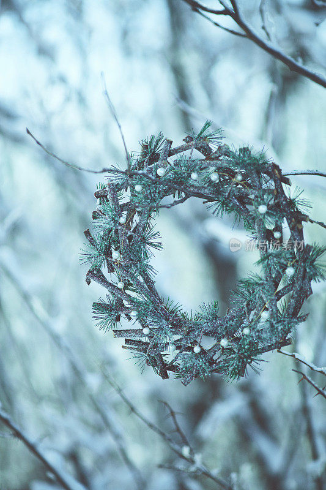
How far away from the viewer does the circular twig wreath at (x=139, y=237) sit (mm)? About 526 millimetres.
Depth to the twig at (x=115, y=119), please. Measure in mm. About 452 millimetres.
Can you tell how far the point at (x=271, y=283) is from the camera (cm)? About 49.2 centimetres.
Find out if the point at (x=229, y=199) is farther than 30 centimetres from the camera Yes.
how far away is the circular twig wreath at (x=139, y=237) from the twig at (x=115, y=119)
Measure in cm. About 15.0 centimetres.
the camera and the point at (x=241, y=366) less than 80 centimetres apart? Yes.
